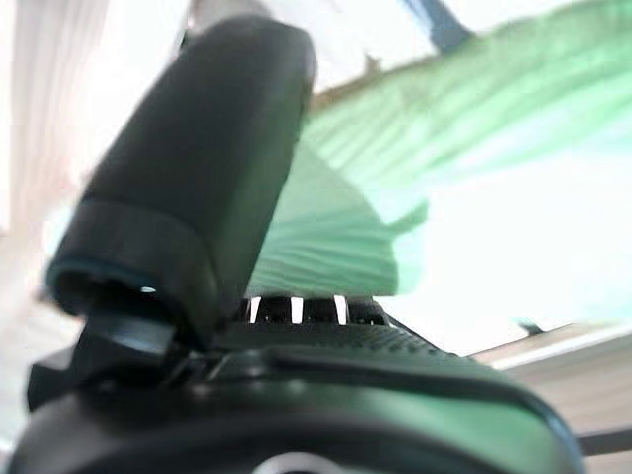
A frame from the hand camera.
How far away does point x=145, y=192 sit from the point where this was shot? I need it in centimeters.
About 4.9 cm.
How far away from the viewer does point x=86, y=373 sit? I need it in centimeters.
About 4.5 cm.
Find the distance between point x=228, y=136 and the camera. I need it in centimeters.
About 6.1 cm.
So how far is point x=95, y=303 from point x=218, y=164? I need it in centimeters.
About 3.3 cm.
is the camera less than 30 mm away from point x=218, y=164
No.
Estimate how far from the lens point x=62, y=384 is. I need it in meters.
About 0.045 m.
